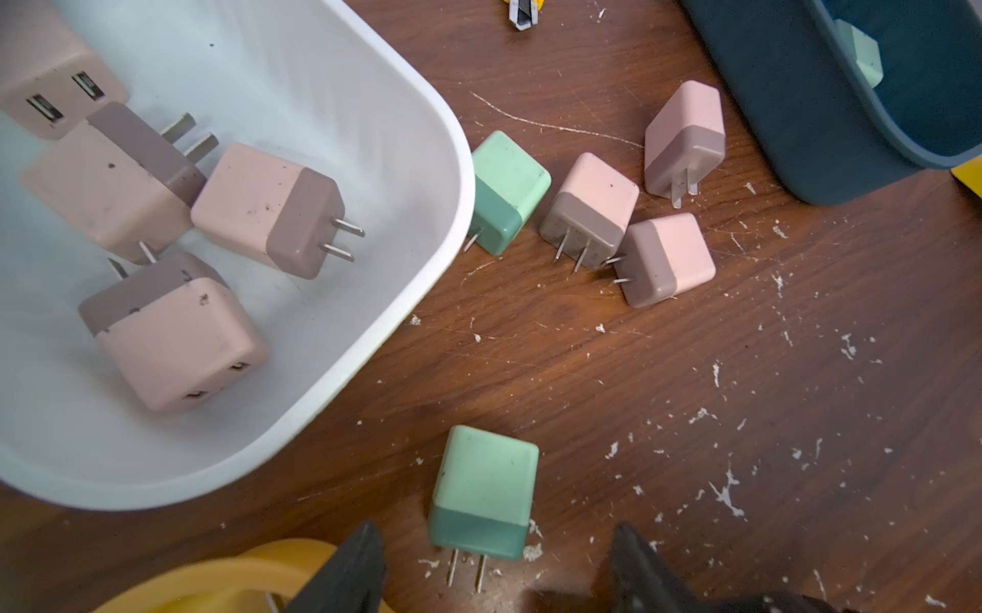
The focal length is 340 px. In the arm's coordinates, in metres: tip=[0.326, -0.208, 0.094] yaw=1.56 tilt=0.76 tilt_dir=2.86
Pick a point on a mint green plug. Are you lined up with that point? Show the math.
Mint green plug: pixel (486, 481)
Where the gripper would land if lowered straight down: (462, 497)
Offset right in the image: about 0.010 m
Offset up in the image: about 0.006 m
Image right, in the arm's axes = (cos(yaw), sin(yaw)) = (cos(1.56), sin(1.56)) = (0.011, 1.000)
Image up, in the arm's axes = (-sin(yaw), cos(yaw)) = (-1.000, 0.011)
Move = offset right * image right + offset up * image up = 0.010 * (0.011, 1.000) + 0.006 * (-1.000, 0.011) = (-0.006, 0.010) m
Target = tip + move = (0.326, -0.208) + (-0.006, 0.010) = (0.320, -0.198) m
Length of the move = sqrt((-0.006)^2 + 0.010^2) = 0.012 m
Lined up (within 0.02 m)? 0.012 < 0.02, so yes
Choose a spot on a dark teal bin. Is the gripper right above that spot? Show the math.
Dark teal bin: pixel (847, 137)
Where the gripper would land if lowered straight down: (462, 497)
Offset right in the image: about 0.225 m
Offset up in the image: about 0.185 m
Image right, in the arm's axes = (cos(yaw), sin(yaw)) = (cos(1.56), sin(1.56)) = (0.011, 1.000)
Image up, in the arm's axes = (-sin(yaw), cos(yaw)) = (-1.000, 0.011)
Move = offset right * image right + offset up * image up = 0.225 * (0.011, 1.000) + 0.185 * (-1.000, 0.011) = (-0.183, 0.227) m
Target = tip + move = (0.326, -0.208) + (-0.183, 0.227) = (0.143, 0.019) m
Length of the move = sqrt((-0.183)^2 + 0.227^2) = 0.292 m
Lined up (within 0.02 m)? 0.292 >= 0.02, so no
